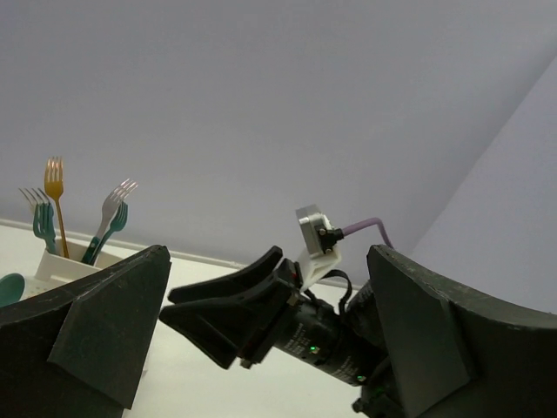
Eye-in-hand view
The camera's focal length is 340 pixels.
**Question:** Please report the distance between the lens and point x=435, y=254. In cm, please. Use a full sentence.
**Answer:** The estimated depth of point x=435, y=254 from the camera is 102.3 cm.

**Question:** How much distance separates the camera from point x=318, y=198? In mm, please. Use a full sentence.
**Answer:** The depth of point x=318, y=198 is 880 mm.

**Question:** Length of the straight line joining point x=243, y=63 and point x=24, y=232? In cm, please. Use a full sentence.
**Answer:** A string stretched from point x=243, y=63 to point x=24, y=232 would measure 53.5 cm.

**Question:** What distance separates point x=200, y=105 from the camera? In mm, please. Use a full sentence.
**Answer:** Measured from the camera, point x=200, y=105 is 672 mm away.

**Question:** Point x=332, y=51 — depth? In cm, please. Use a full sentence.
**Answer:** Relative to the camera, point x=332, y=51 sits at a depth of 68.5 cm.

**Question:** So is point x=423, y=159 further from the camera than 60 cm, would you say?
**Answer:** Yes

